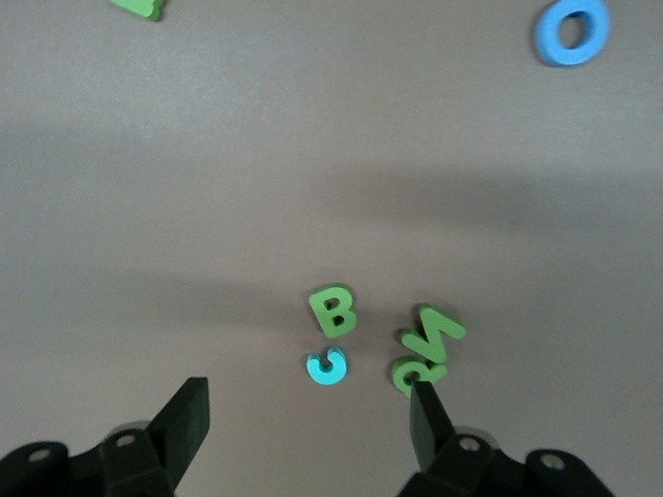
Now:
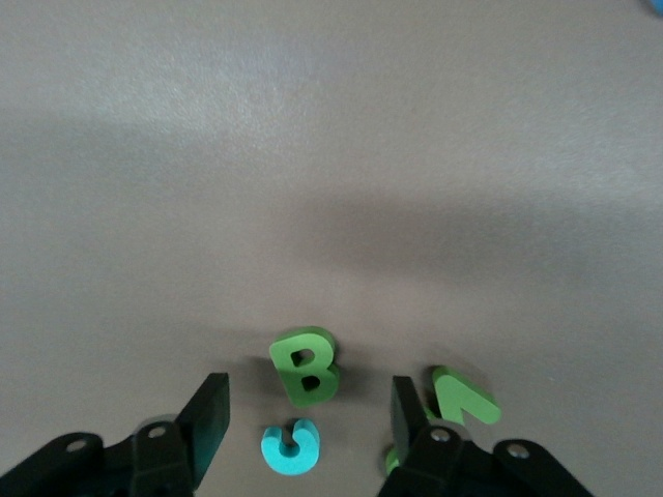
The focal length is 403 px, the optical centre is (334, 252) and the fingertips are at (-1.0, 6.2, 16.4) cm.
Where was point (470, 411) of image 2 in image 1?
[445, 331]
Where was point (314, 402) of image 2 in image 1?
[341, 332]
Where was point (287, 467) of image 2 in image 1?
[325, 379]
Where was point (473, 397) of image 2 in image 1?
[447, 321]
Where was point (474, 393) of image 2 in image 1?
[447, 319]
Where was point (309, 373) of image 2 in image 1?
[337, 314]
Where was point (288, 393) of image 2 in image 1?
[323, 328]
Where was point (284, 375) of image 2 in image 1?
[319, 316]
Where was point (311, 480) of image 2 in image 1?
[342, 387]
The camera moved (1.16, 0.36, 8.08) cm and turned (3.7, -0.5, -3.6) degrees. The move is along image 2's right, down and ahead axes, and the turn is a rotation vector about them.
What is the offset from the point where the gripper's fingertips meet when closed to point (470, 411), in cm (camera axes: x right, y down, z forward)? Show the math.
Same point in image 1: (445, 331)
Lens distortion: small
Without the rotation = (445, 331) rotated by (-3.7, 0.5, 3.6) degrees = (444, 366)
Shift in y = 366 - 411 = -45 px
Pixels from centre = 366 - 252 = 114 px
Depth = (focal length * move down - pixels from centre * move ahead) / shift = (403 * 0.36 - 114 * 8.08) / (-45) = (145.08 - 921.12) / (-45) = -776.04 / (-45) = 17.2 cm
Right of the camera = (x - centre x) * depth / focal length = (470 - 334) * 17.2 / 403 = 5.8 cm
Down from the camera = (y - centre y) * depth / focal length = (411 - 252) * 17.2 / 403 = 6.8 cm
From the fingertips = (right, down, depth) - fingertips = (5.8, 6.8, 17.2) - (-1.0, 6.2, 16.4) = (6.8, 0.6, 0.8) cm
Between the fingers? no
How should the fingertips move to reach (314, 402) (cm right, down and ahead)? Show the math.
Same point in image 1: (341, 332)
Lens distortion: small
Without the rotation = (341, 332) rotated by (-3.7, 0.5, 3.6) degrees = (339, 360)
Shift in y = 360 - 402 = -42 px
Pixels from centre = 360 - 252 = 108 px
Depth = (focal length * move down - pixels from centre * move ahead) / shift = (403 * 0.36 - 108 * 8.08) / (-42) = (145.08 - 872.64) / (-42) = -727.56 / (-42) = 17.3 cm
Right of the camera = (x - centre x) * depth / focal length = (314 - 334) * 17.3 / 403 = -0.9 cm
Down from the camera = (y - centre y) * depth / focal length = (402 - 252) * 17.3 / 403 = 6.4 cm
From the fingertips = (right, down, depth) - fingertips = (-0.9, 6.4, 17.3) - (-1.0, 6.2, 16.4) = (0.1, 0.2, 0.9) cm
Between the fingers? maybe
